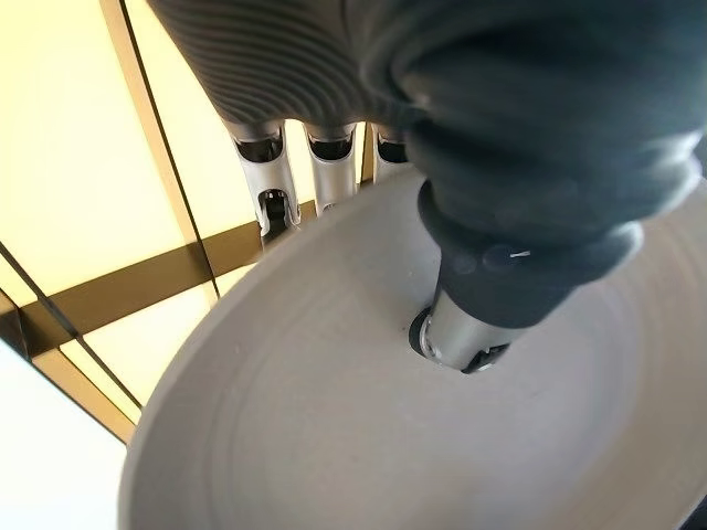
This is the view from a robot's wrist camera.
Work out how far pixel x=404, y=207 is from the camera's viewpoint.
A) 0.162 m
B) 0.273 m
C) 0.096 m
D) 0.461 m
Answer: C) 0.096 m
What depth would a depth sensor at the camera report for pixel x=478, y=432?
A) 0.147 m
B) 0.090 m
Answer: A) 0.147 m
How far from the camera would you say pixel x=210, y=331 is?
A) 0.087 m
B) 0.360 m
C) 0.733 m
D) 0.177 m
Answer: A) 0.087 m
